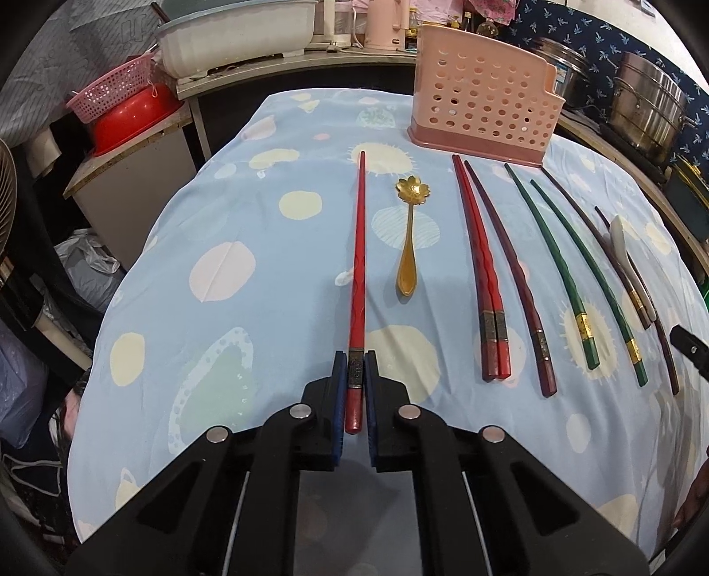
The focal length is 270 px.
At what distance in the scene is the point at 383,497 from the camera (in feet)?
0.292

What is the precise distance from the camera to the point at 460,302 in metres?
0.151

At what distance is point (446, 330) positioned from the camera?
5.53 inches

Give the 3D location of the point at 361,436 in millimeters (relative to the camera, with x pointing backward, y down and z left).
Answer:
(-106, 64, -3)

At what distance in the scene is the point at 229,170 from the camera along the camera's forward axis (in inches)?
9.03

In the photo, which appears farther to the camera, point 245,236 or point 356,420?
point 245,236

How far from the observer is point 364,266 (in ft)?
0.535

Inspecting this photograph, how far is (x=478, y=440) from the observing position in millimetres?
63

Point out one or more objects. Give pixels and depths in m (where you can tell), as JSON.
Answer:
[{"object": "dotted blue tablecloth", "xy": [221, 231], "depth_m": 0.177}, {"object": "red bowl", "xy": [129, 119]}, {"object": "pink perforated holder", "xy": [480, 115], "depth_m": 0.231}, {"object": "white basin", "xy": [234, 35]}, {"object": "gold flower spoon", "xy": [409, 239], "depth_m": 0.180}]

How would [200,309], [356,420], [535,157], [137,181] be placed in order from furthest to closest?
[137,181] > [535,157] > [200,309] > [356,420]

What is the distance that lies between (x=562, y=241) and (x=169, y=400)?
1.000 ft

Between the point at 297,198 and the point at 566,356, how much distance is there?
8.71 inches

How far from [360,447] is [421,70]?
1.048 ft

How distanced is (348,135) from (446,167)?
0.388ft

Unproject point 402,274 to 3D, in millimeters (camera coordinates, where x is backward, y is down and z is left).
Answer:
(-159, -8, -28)

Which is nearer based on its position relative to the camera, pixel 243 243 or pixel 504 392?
pixel 504 392

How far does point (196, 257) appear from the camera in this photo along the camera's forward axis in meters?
0.161

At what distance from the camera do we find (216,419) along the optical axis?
0.339 ft
